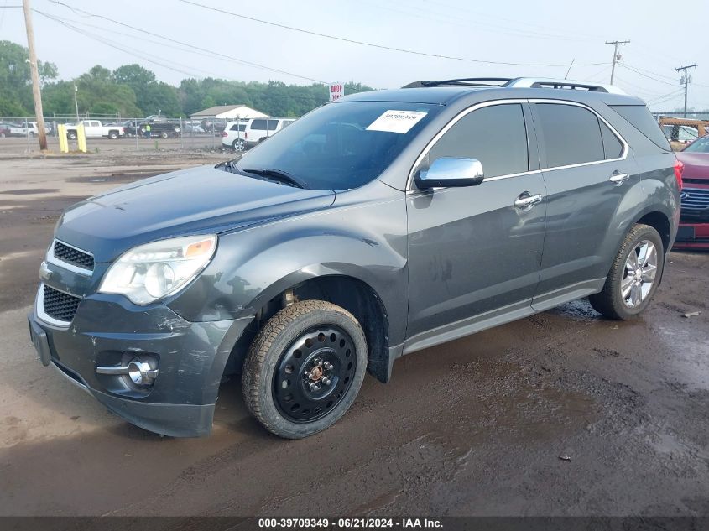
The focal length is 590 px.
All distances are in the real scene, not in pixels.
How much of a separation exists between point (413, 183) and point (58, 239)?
198 cm

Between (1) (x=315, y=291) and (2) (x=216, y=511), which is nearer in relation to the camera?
(2) (x=216, y=511)

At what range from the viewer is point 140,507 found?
2652 millimetres

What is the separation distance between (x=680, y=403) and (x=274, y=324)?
8.58ft

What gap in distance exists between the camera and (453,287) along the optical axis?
3609 millimetres

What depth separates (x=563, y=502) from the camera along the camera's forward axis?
2727 millimetres

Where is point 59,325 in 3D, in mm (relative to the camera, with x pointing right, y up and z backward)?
(-1464, -300, -2947)

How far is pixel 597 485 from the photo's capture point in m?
2.86

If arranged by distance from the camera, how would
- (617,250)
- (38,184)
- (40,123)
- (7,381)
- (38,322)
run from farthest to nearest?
1. (40,123)
2. (38,184)
3. (617,250)
4. (7,381)
5. (38,322)

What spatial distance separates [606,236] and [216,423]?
10.3 ft

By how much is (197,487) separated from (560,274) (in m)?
2.87

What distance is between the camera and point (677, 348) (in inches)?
181

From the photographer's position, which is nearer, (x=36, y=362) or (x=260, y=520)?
(x=260, y=520)

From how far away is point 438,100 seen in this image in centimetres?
378

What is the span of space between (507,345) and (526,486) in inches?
73.2

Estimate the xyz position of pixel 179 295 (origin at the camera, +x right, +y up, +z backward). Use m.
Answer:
(-0.80, -0.14, -2.71)

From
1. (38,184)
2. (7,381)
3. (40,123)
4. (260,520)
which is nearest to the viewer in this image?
(260,520)

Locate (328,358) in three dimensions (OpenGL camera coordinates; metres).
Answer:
(-0.14, -0.50, -3.20)

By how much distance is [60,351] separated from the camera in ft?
9.72

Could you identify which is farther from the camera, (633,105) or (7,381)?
(633,105)

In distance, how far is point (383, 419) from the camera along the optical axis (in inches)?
136

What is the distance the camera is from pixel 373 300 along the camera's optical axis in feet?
11.0

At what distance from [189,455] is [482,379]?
1.97m
